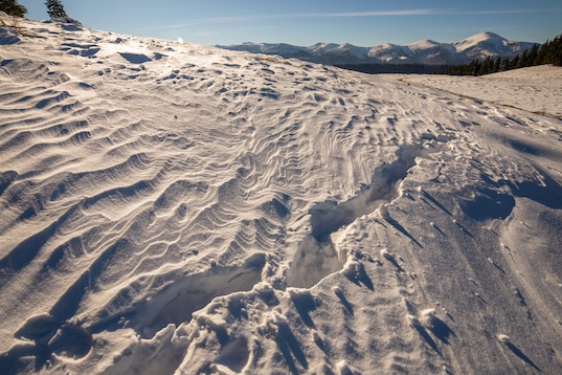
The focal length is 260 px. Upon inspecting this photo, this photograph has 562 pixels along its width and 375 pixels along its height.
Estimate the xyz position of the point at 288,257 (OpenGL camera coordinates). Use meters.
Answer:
(0.06, -0.65, -2.49)

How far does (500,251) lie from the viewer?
2.86 meters

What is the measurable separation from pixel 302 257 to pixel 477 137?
473cm

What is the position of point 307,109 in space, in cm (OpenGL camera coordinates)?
(54, 167, -564)

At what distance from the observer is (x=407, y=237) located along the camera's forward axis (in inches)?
112

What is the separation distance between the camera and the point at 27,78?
13.3 feet

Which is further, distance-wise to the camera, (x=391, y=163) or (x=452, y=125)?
(x=452, y=125)

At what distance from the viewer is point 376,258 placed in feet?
8.47

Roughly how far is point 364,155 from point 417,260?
204cm

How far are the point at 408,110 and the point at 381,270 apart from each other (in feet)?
17.3

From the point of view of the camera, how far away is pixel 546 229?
3135 mm

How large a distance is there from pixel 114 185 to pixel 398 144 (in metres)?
4.36

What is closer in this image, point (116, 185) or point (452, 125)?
point (116, 185)

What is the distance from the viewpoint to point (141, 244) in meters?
2.30

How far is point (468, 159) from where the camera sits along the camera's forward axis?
14.4 ft

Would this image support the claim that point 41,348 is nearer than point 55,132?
Yes

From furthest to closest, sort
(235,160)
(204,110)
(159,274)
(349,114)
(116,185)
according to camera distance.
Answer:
(349,114) > (204,110) > (235,160) > (116,185) > (159,274)

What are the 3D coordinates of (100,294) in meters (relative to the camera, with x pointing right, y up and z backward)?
(-1.35, -0.80, -1.91)

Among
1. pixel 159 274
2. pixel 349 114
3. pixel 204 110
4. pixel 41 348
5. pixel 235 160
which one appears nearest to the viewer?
pixel 41 348

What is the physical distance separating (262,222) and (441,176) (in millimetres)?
2756

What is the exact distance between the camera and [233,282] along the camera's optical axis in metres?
2.30

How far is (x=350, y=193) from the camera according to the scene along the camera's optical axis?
3400 mm

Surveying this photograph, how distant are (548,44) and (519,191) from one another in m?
43.8
